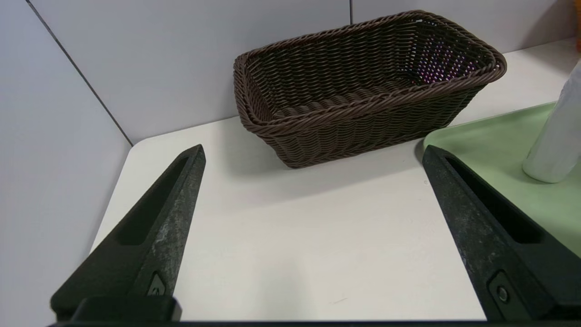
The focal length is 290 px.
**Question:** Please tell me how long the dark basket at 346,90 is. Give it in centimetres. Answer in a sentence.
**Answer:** A ruler laid along the dark basket at 346,90 would read about 29.0 cm.

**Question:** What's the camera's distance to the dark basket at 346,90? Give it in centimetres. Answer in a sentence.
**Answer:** Measured from the camera, the dark basket at 346,90 is 47.8 cm away.

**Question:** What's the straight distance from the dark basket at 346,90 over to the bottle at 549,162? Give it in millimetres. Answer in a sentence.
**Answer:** The 3D distance between the dark basket at 346,90 and the bottle at 549,162 comes to 278 mm.

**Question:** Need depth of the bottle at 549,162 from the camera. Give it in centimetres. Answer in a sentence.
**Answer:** The bottle at 549,162 has a depth from the camera of 28.7 cm.

